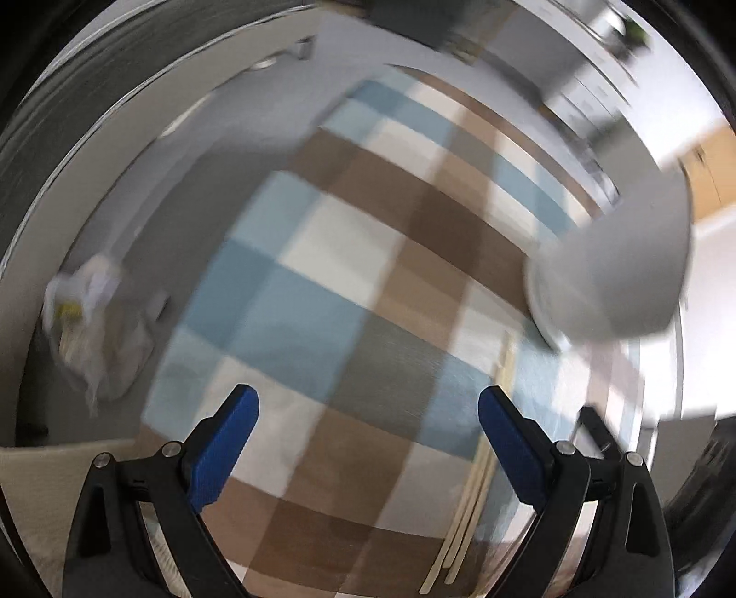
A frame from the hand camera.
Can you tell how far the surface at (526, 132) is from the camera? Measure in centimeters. Around 102.8 cm.
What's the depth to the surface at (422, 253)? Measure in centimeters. Roughly 20.0 cm.
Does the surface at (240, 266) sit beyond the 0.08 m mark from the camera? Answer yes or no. Yes.
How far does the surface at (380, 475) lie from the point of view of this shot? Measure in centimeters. Approximately 15.4 cm.
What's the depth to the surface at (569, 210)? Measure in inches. It's 11.7 in away.
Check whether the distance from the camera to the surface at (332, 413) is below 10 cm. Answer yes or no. No.
